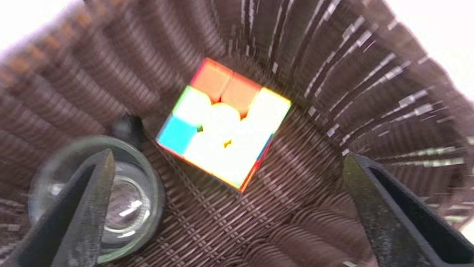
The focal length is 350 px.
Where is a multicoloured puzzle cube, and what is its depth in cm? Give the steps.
Position in the image: (223, 121)
Edges: (180, 98), (268, 147)
Size in pixels = sqrt((268 - 180)**2 + (147 - 98)**2) = 101 px
Real size ~ 5.9 cm
Distance = focal length * real size / size in pixels = 350 * 5.9 / 101 = 20.4 cm
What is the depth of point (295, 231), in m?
0.230
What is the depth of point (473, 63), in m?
0.260
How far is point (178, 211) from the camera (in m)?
0.260
